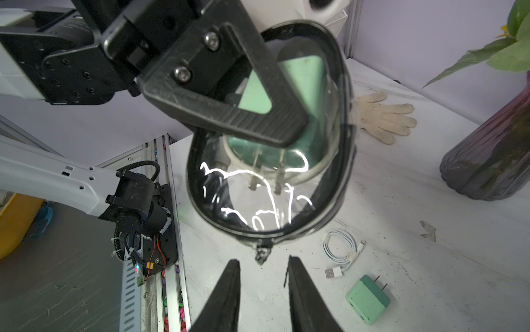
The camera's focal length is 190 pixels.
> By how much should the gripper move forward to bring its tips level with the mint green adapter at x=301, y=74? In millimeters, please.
28
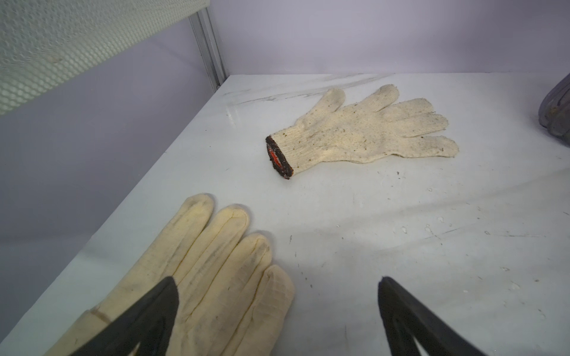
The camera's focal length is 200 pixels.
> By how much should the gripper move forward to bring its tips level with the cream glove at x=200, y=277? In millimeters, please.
46
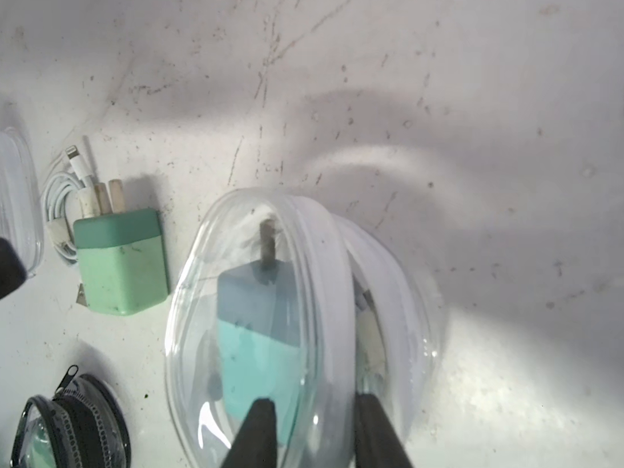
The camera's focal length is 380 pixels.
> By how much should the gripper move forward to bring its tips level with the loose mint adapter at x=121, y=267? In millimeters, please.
84
